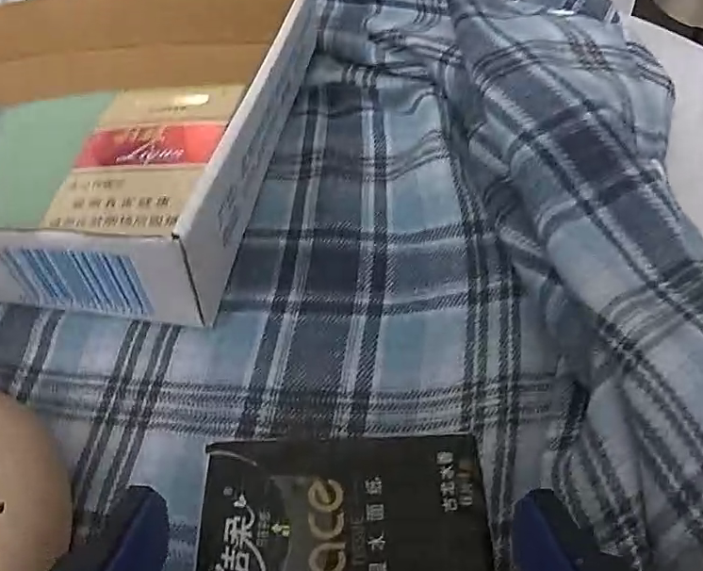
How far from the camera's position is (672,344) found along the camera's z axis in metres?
0.123

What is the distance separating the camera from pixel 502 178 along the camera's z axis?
19.2cm

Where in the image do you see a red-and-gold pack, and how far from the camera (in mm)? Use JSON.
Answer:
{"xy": [138, 156], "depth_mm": 188}

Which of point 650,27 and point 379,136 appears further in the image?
point 650,27

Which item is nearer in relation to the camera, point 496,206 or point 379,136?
point 496,206

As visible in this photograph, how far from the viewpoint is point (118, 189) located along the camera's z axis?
17.7 cm

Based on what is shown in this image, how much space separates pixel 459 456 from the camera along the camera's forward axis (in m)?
0.124

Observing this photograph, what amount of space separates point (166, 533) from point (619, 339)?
109 millimetres

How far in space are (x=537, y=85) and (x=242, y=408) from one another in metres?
0.146

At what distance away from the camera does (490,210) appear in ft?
0.625

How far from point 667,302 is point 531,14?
15.9cm

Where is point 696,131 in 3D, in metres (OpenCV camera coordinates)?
(0.178, -0.084, 0.255)

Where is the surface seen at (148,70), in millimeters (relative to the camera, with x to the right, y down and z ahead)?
(-103, -113, 272)

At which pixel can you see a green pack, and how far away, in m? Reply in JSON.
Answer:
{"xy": [27, 152], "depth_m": 0.219}

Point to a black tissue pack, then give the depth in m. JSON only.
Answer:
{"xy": [350, 562], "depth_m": 0.109}

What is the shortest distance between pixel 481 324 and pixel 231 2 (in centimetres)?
20.9

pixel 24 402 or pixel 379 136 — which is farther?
pixel 379 136

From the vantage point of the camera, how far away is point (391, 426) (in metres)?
0.152

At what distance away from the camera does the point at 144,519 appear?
9.4 centimetres

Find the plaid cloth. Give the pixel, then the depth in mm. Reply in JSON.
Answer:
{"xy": [391, 300], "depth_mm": 179}

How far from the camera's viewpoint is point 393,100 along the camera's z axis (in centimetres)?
24.8
